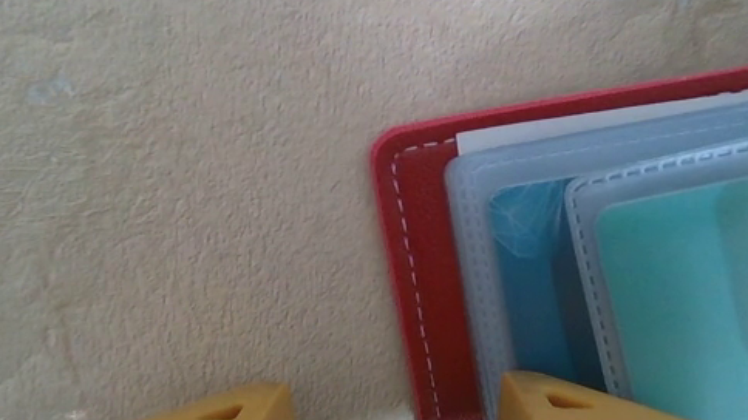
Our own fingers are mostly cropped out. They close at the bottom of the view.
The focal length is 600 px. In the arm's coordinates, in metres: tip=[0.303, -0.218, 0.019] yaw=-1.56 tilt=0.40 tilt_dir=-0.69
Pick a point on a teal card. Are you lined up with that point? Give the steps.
Teal card: at (745, 283)
Spot straight below the gripper: (381, 389)
Offset right in the picture ≈ 0.054 m
Offset up in the picture ≈ 0.018 m
Picture right, in the arm's axes = (cos(yaw), sin(yaw)) = (cos(-1.56), sin(-1.56)) = (0.011, -1.000)
Picture up, in the arm's axes = (-sin(yaw), cos(yaw)) = (1.000, 0.011)
Move = offset right * picture right + offset up * picture up = 0.054 * (0.011, -1.000) + 0.018 * (1.000, 0.011) = (0.019, -0.054) m
New position = tip + move = (0.303, -0.218) + (0.019, -0.054) = (0.322, -0.272) m
Length of the move = sqrt(0.019^2 + (-0.054)^2) = 0.057 m
Lined up (within 0.02 m)? 0.057 >= 0.02, so no
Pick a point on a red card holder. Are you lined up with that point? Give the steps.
Red card holder: at (411, 155)
Spot straight below the gripper: (381, 389)
Offset right in the picture ≈ 0.004 m
Offset up in the picture ≈ 0.038 m
Picture right, in the arm's axes = (cos(yaw), sin(yaw)) = (cos(-1.56), sin(-1.56)) = (0.011, -1.000)
Picture up, in the arm's axes = (-sin(yaw), cos(yaw)) = (1.000, 0.011)
Move = offset right * picture right + offset up * picture up = 0.004 * (0.011, -1.000) + 0.038 * (1.000, 0.011) = (0.038, -0.004) m
New position = tip + move = (0.303, -0.218) + (0.038, -0.004) = (0.341, -0.222) m
Length of the move = sqrt(0.038^2 + (-0.004)^2) = 0.038 m
Lined up (within 0.02 m)? 0.038 >= 0.02, so no
